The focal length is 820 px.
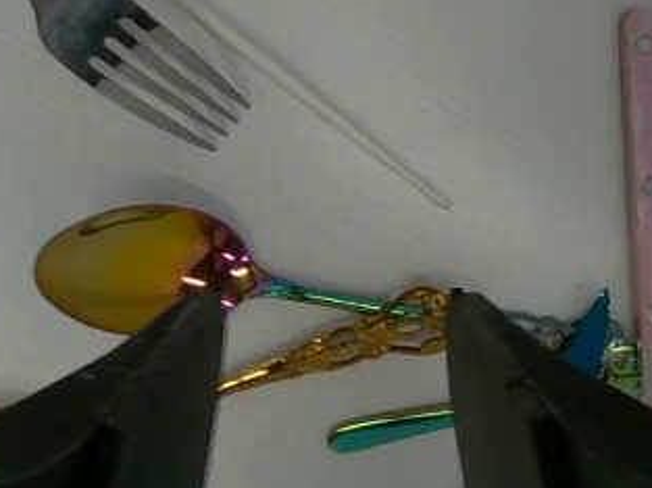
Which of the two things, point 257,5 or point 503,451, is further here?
point 257,5

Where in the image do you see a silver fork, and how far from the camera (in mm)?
(111, 51), 240 mm

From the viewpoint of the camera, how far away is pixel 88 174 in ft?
0.834

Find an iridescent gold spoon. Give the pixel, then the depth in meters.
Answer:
(119, 265), 0.242 meters

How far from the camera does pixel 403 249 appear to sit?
0.273 m

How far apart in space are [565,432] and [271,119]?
188mm

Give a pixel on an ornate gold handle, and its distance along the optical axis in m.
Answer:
[338,349], 0.277 m

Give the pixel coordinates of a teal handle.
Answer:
(390, 426)

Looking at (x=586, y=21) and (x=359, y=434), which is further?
(x=359, y=434)

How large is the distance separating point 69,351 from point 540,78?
177 mm

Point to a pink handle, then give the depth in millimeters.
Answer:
(644, 199), 274 millimeters

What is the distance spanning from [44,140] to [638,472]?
0.720 ft

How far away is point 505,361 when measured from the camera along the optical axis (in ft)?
0.344

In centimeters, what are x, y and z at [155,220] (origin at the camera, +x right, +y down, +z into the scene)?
(-5.1, -0.7, 24.6)

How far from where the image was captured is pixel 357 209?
0.878ft

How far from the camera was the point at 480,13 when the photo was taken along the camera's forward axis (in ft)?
0.835

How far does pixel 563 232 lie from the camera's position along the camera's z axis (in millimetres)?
278

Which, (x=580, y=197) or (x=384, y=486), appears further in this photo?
(x=384, y=486)

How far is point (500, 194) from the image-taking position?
272 millimetres

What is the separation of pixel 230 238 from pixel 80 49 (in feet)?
0.237

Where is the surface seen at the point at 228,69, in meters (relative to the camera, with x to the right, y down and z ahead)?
(-0.030, -0.054, 0.251)

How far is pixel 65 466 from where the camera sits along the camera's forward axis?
0.072 m
